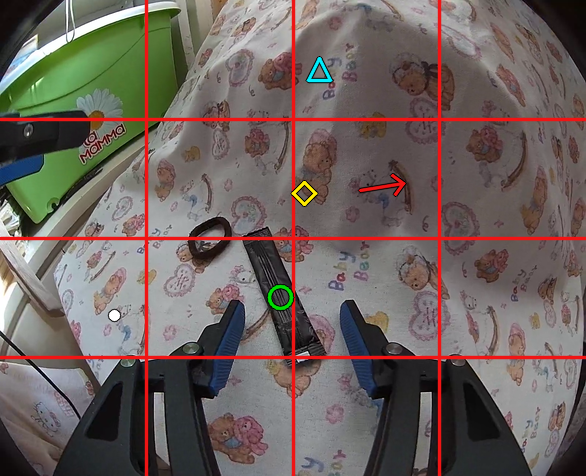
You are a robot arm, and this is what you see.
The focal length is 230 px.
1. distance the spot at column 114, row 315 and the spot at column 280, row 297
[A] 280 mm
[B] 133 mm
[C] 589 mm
B
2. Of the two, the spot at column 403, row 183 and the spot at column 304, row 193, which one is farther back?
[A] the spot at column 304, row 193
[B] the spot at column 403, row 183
A
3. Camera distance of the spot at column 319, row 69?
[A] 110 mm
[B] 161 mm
A
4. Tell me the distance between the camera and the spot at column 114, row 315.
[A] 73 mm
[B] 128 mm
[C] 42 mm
B
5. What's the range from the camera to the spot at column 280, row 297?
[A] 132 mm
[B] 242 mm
A
